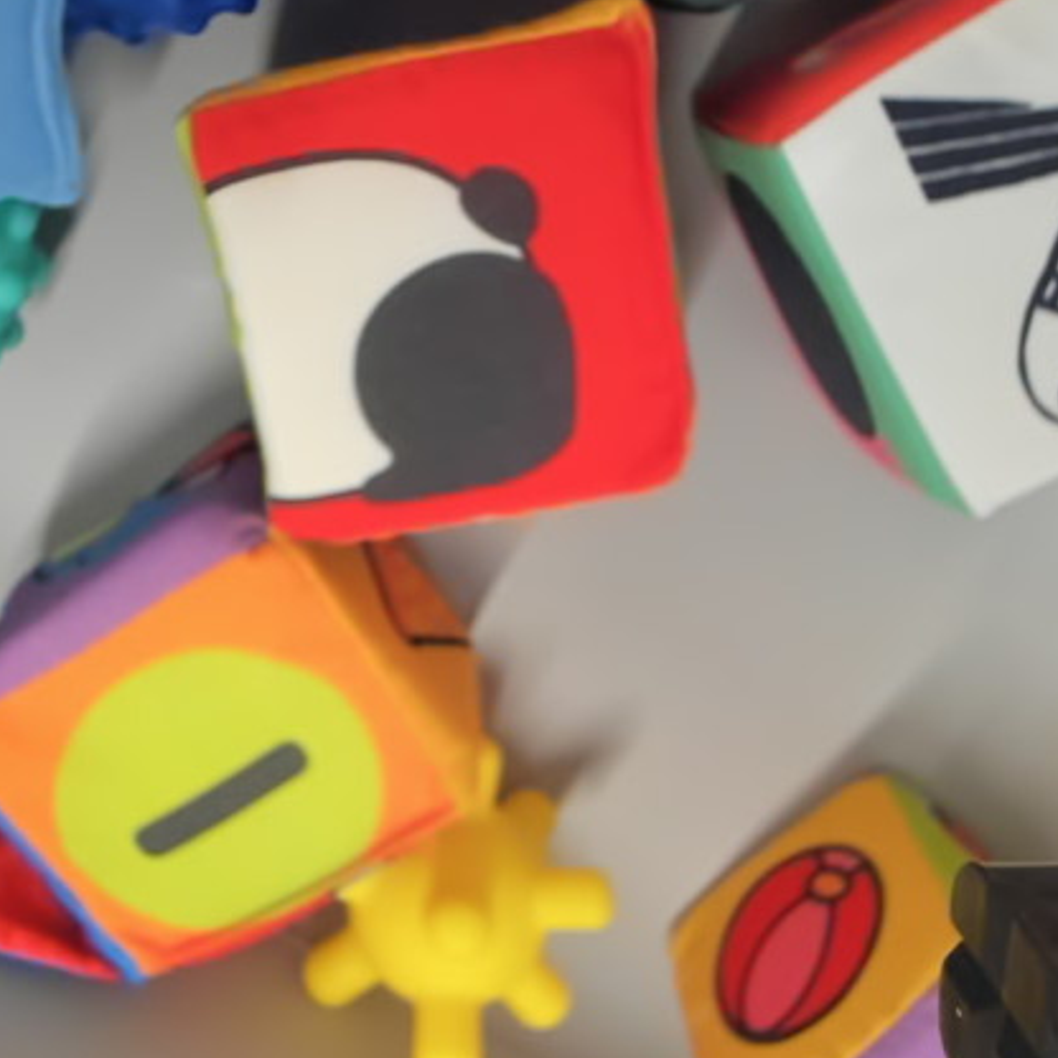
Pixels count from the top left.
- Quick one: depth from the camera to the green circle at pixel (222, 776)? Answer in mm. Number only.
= 253
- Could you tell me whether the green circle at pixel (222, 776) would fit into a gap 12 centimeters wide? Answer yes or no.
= Yes.
